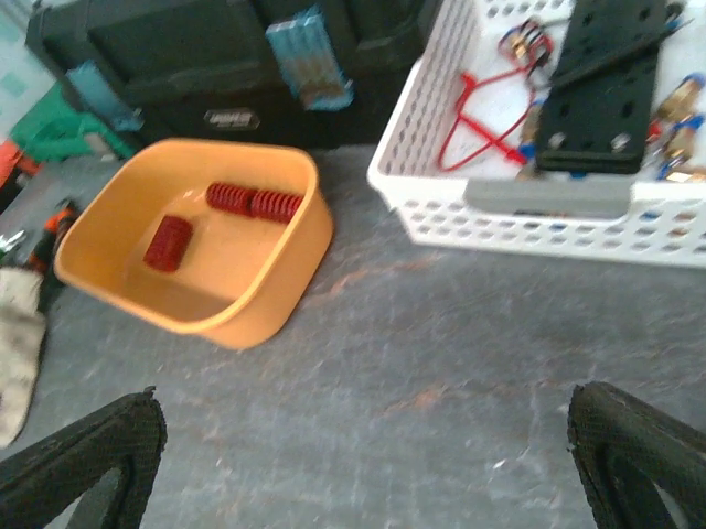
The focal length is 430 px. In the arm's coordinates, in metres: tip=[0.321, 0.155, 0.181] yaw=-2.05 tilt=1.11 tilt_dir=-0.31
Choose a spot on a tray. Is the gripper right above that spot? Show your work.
Tray: at (199, 237)
Going straight down, the gripper lands at: (461, 500)
Error right in the picture ≈ -0.221 m
Error up in the picture ≈ 0.235 m
Picture right, in the arm's axes = (cos(yaw), sin(yaw)) = (cos(-2.05), sin(-2.05)) = (-0.461, -0.887)
Picture up, in the arm's axes = (-sin(yaw), cos(yaw)) = (0.887, -0.461)
Move = error right · picture right + error up · picture up = -0.221 · (-0.461, -0.887) + 0.235 · (0.887, -0.461) = (0.310, 0.088) m
Goal = tip + move = (0.321, 0.155) + (0.310, 0.088) = (0.631, 0.243) m
Length of the move = √(0.310² + 0.088²) = 0.322 m
Lined up (within 0.02 m)? 0.322 ≥ 0.02, so no
